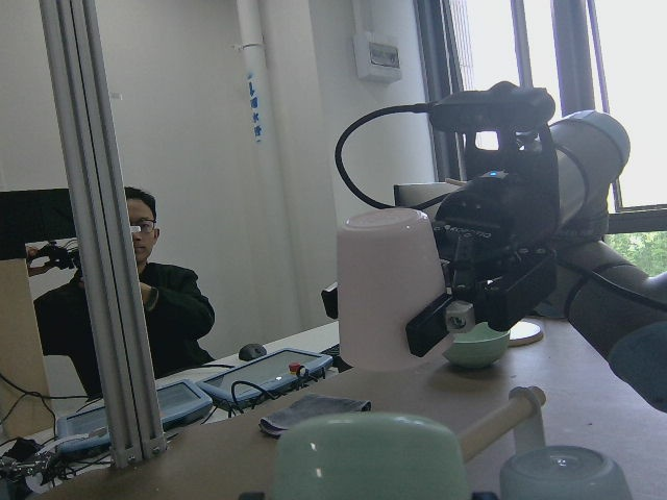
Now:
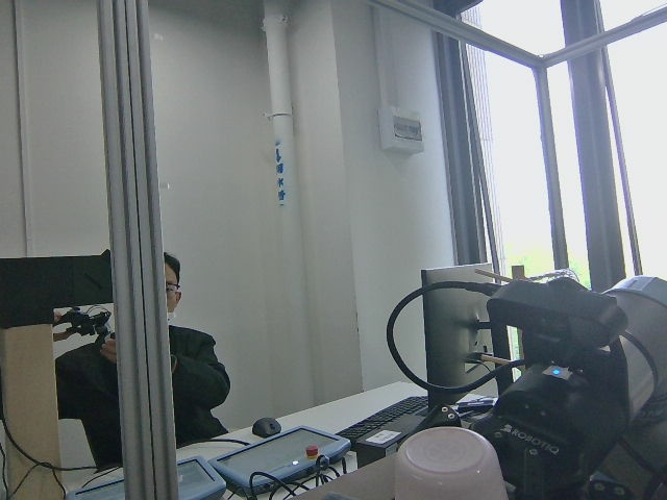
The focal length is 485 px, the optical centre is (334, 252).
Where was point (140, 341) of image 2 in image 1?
[104, 251]
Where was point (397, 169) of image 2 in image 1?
[375, 98]
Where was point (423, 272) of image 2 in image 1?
[396, 187]
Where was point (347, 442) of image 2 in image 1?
[329, 358]
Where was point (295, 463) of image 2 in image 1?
[278, 378]
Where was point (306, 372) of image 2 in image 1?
[293, 307]
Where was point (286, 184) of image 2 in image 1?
[261, 119]
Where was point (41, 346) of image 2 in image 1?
[16, 280]
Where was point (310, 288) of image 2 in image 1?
[292, 224]
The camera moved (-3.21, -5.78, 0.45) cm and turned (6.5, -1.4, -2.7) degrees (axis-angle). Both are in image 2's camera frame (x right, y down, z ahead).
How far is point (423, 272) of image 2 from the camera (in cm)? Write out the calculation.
Match in image 1: (396, 187)
Lens distortion: small
With the camera's turn undone = (396, 187) rotated by (-6.5, 1.4, 2.7) degrees = (409, 246)
Parallax in y = 246 - 272 = -26 px
Pixels from centre = 246 - 252 = -6 px
Depth = (focal length * move down - pixels from centre * move ahead) / parallax = (485 * (-5.78) - (-6) * 0.45) / (-26) = (-2803.3 - (-2.7)) / (-26) = -2800.6 / (-26) = 107.7 cm
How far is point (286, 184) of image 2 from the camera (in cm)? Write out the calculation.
Match in image 1: (261, 119)
Lens distortion: small
With the camera's turn undone = (261, 119) rotated by (-6.5, 1.4, 2.7) degrees = (280, 174)
Parallax in y = 174 - 184 = -10 px
Pixels from centre = 174 - 252 = -78 px
Depth = (focal length * move down - pixels from centre * move ahead) / parallax = (485 * (-5.78) - (-78) * 0.45) / (-10) = (-2803.3 - (-35.1)) / (-10) = -2768.2 / (-10) = 276.8 cm
